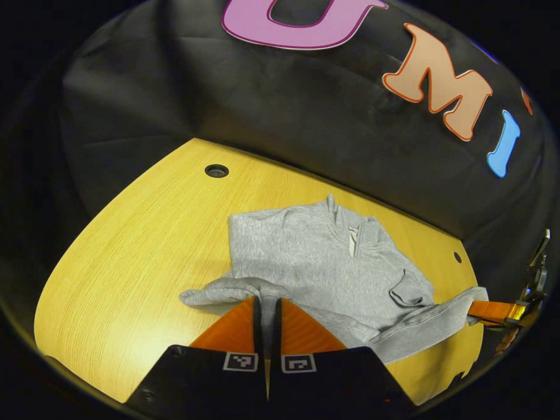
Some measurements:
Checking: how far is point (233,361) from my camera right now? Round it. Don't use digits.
two inches
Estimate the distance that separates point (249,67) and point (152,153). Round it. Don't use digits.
thirteen inches
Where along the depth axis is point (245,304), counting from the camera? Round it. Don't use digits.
five inches
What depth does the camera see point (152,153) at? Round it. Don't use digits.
sixteen inches
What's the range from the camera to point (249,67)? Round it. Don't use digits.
eleven inches
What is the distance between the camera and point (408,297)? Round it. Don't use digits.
eleven inches
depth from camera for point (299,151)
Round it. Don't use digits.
seventeen inches
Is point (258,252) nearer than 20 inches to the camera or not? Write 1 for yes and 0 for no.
1
